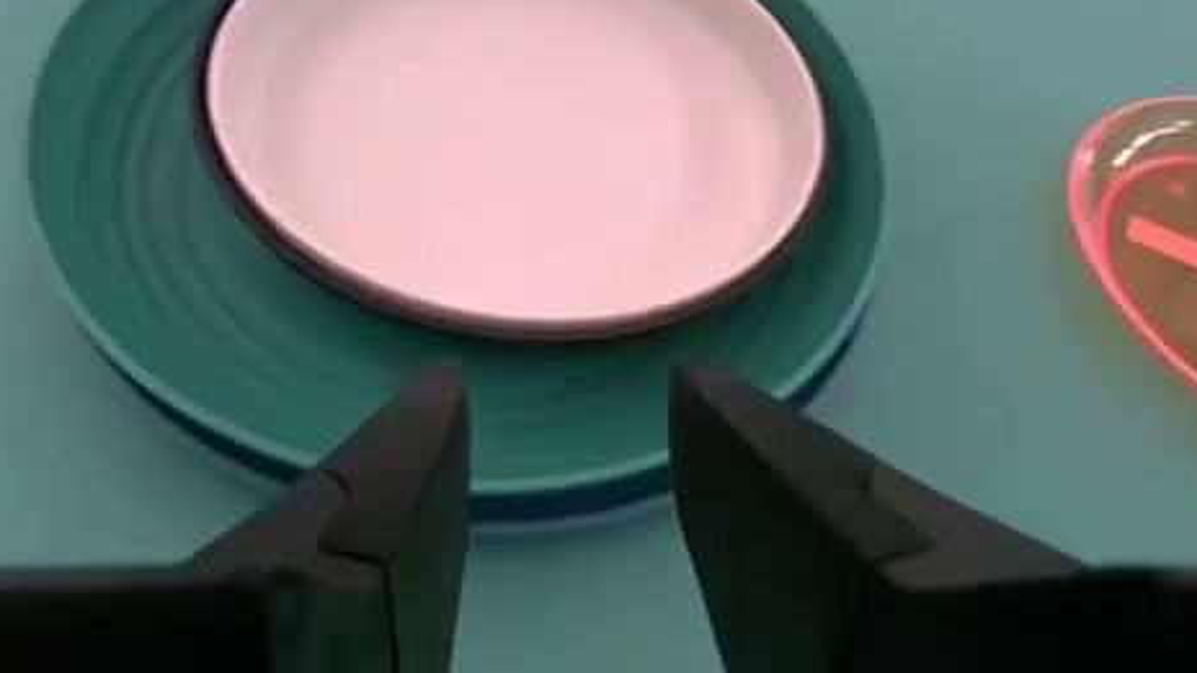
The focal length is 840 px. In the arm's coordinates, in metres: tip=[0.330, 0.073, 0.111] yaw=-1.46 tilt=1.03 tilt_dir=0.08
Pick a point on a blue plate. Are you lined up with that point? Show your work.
Blue plate: at (509, 504)
Going straight down, the gripper lands at: (497, 643)
Error right in the image ≈ 0.000 m
Error up in the image ≈ 0.020 m
Image right, in the arm's axes = (cos(yaw), sin(yaw)) = (cos(-1.46), sin(-1.46)) = (0.111, -0.994)
Image up, in the arm's axes = (-sin(yaw), cos(yaw)) = (0.994, 0.111)
Move = error right * image right + error up * image up = 0.000 * (0.111, -0.994) + 0.020 * (0.994, 0.111) = (0.020, 0.002) m
Goal = tip + move = (0.330, 0.073) + (0.020, 0.002) = (0.350, 0.075) m
Length of the move = sqrt(0.020^2 + 0.002^2) = 0.02010 m
Lined up (within 0.02 m)? 0.02010 >= 0.02, so no
